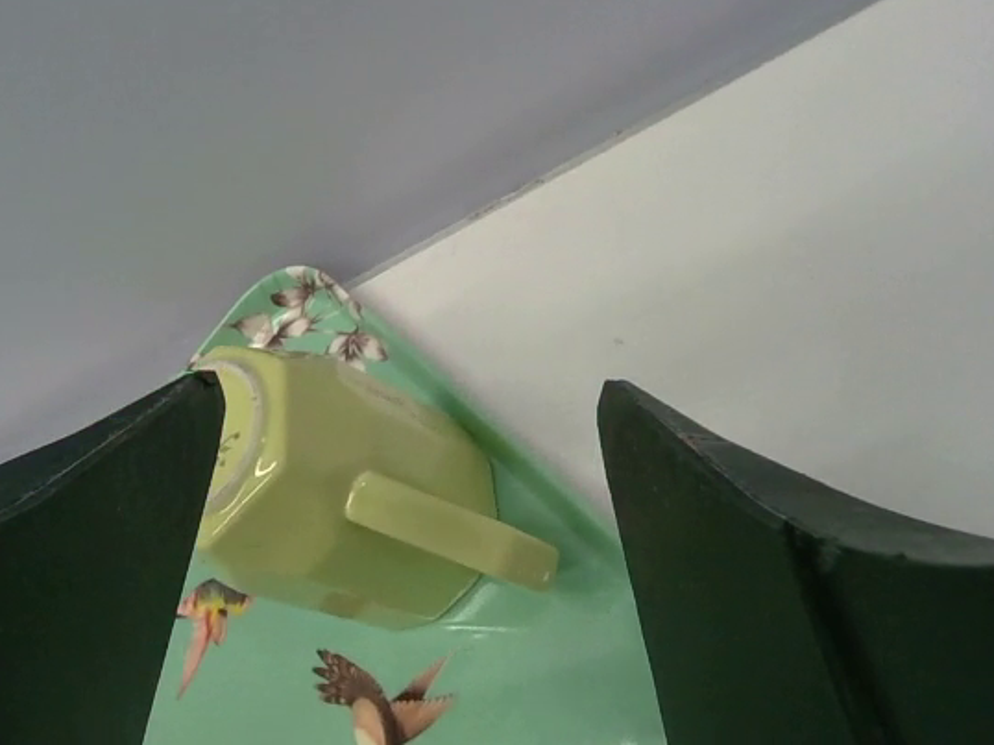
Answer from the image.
[INFO] further back: the tray or the handle: the tray
[INFO] width of the handle: 1.5 cm
[INFO] 3D dist the handle at (455, 527) to the tray at (527, 681): 7.4 cm
